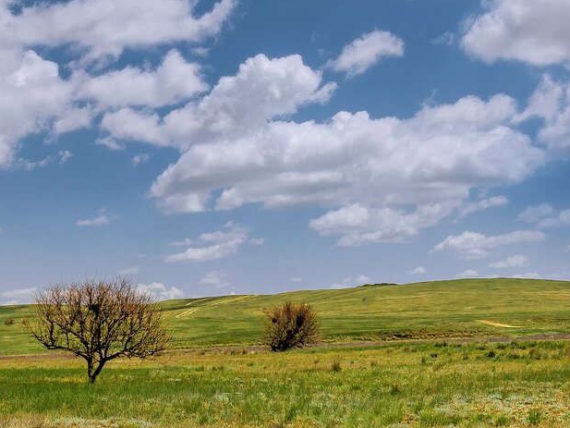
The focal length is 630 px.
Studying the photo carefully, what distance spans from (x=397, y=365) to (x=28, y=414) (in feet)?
89.4

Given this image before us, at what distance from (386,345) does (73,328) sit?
37.1m

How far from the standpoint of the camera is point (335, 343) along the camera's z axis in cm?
7882

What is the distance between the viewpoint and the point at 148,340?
143 feet

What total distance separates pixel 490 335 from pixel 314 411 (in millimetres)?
65071

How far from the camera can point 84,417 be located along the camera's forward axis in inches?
913

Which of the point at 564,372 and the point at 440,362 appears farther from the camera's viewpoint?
the point at 440,362

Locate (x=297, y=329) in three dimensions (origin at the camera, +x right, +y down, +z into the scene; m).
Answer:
(1.09, 12.71, 70.89)

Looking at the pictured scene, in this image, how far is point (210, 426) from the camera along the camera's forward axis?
20.9 meters

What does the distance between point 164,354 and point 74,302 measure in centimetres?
3492

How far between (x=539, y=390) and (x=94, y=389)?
2080 cm

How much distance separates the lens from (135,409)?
25116 millimetres

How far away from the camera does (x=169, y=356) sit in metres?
69.4

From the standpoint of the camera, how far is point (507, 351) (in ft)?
170

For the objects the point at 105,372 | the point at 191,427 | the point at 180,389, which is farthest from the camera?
the point at 105,372

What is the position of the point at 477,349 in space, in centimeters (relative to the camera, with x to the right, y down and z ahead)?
(1552, 1107, 5433)

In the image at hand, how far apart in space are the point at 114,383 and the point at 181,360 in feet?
77.2

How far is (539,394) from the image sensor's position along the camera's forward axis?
2658cm

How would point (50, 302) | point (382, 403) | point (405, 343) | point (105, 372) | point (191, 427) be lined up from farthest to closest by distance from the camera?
point (405, 343)
point (105, 372)
point (50, 302)
point (382, 403)
point (191, 427)

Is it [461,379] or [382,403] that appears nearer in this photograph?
[382,403]

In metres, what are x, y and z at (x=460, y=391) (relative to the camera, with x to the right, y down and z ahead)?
(7.28, 7.45, 28.03)

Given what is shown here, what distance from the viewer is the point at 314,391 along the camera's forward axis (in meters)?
30.3

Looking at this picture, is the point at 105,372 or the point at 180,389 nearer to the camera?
the point at 180,389
